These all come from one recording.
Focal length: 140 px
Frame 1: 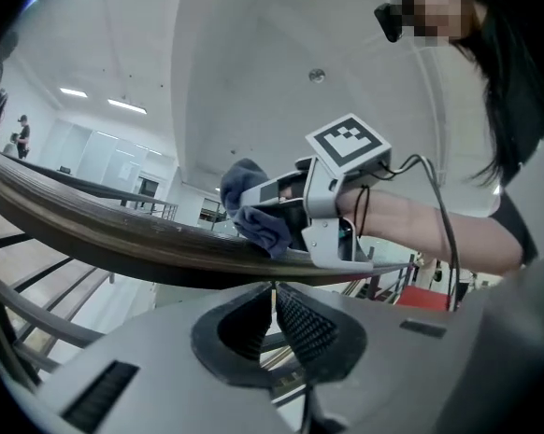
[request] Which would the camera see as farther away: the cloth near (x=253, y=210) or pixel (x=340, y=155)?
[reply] The cloth near (x=253, y=210)
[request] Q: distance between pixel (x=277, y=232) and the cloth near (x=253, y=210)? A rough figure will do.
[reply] About 2 inches
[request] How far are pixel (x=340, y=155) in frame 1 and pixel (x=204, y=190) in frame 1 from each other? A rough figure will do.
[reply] About 296 inches
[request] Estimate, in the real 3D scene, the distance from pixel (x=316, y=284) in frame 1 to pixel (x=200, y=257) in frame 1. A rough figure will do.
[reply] About 11 inches
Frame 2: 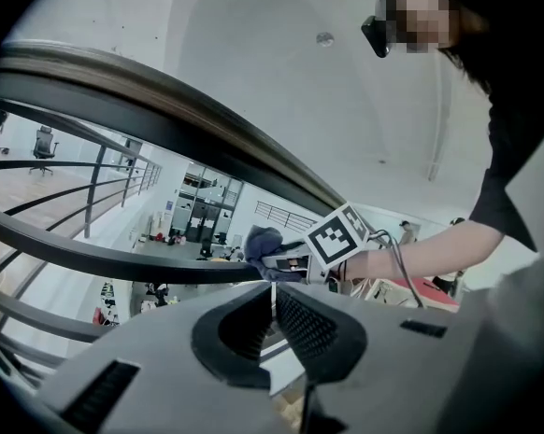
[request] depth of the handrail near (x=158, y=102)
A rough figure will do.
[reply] About 4 inches
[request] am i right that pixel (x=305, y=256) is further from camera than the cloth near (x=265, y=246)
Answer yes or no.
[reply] No
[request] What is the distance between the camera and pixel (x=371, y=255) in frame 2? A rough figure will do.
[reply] About 8 inches
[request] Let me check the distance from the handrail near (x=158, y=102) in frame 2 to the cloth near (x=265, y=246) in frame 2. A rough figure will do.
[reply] About 11 inches
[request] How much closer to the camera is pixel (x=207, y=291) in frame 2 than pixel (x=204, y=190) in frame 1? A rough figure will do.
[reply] 89 inches
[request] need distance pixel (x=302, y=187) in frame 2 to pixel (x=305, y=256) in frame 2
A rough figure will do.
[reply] About 5 inches
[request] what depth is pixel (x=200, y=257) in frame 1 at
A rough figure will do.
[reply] About 7 inches
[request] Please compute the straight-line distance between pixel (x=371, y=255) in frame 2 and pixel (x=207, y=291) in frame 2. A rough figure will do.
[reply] About 216 inches
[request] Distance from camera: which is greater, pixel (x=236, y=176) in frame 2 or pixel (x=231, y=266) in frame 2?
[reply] Pixel (x=231, y=266) in frame 2
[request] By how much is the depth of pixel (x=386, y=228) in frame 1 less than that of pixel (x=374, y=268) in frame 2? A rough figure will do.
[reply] 3 inches
